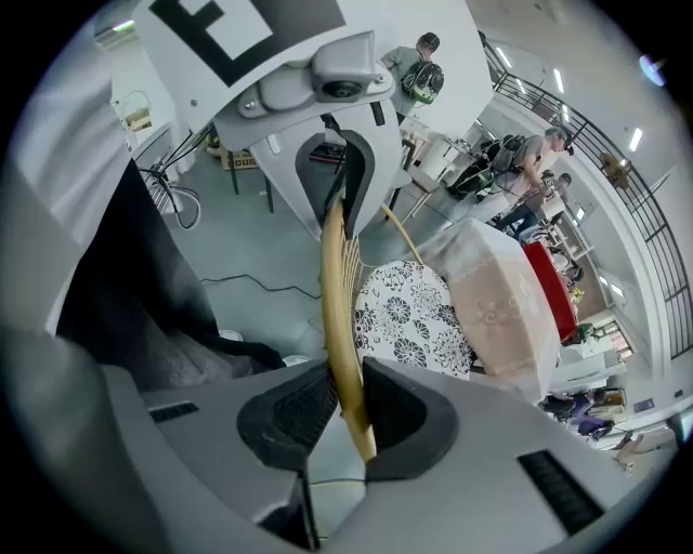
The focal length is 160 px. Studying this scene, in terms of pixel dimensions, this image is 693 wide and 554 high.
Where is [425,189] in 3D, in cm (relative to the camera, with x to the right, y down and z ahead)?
(56.6, -65.8, 107.4)

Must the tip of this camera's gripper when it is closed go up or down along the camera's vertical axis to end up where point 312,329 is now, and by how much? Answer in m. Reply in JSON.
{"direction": "down", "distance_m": 0.204}

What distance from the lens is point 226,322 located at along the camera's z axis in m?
0.65

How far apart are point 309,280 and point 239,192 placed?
84.5cm

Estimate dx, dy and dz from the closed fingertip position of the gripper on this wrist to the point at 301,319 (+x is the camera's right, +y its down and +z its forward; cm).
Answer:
(-23.0, 15.7, 67.1)

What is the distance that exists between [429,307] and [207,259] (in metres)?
1.07

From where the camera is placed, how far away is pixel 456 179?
2.38 meters

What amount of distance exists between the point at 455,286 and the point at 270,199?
3.560 ft

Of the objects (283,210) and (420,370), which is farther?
(283,210)

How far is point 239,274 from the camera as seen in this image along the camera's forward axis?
0.76 metres

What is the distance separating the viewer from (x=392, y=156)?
0.314 ft

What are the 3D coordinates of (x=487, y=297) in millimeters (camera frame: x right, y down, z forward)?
(427, 60, 414)

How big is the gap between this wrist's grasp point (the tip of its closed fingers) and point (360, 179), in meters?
0.13

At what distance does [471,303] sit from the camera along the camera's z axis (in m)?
0.47

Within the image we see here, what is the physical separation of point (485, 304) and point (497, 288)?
64 mm

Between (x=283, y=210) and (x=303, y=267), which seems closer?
(x=303, y=267)

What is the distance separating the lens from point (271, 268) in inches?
32.71

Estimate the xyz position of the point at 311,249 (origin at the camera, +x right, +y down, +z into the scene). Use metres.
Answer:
(-0.229, -0.170, 0.960)

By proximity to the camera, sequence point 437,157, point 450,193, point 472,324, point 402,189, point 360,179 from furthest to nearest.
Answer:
point 450,193
point 437,157
point 402,189
point 472,324
point 360,179

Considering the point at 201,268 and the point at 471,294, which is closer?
the point at 471,294

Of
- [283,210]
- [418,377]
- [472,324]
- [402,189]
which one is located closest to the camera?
[418,377]

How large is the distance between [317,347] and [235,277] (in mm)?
555

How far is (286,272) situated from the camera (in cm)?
85.2

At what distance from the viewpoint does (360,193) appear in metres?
0.12

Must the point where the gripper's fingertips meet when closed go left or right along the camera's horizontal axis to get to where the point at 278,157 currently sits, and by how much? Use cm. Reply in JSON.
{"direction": "left", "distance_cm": 3.8}

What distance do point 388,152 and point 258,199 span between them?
1.20 m

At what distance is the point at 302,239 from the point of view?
968 millimetres
